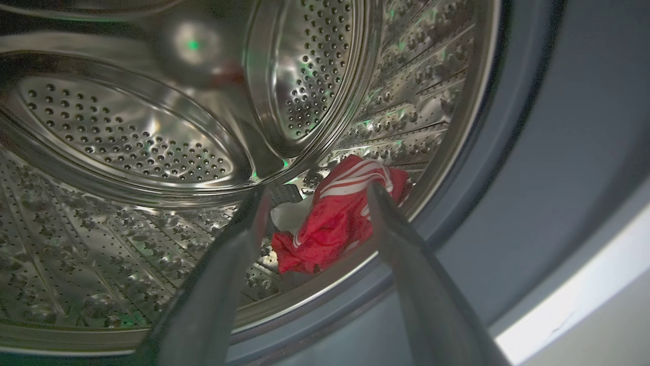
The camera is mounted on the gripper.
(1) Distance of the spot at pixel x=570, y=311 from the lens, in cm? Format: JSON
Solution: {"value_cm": 17.6}
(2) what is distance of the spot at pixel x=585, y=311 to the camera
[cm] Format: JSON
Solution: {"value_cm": 17.2}
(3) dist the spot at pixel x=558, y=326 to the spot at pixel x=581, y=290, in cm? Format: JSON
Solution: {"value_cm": 3.5}
